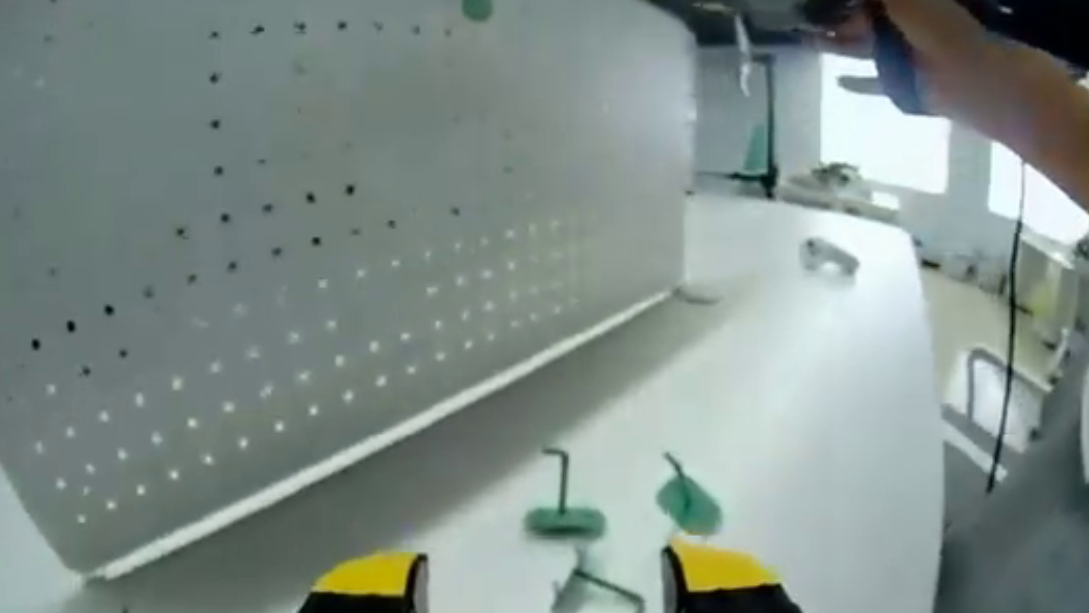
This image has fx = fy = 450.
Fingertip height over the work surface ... 4 inches
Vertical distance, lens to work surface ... 8 inches
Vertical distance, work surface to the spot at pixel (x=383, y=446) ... 0 inches
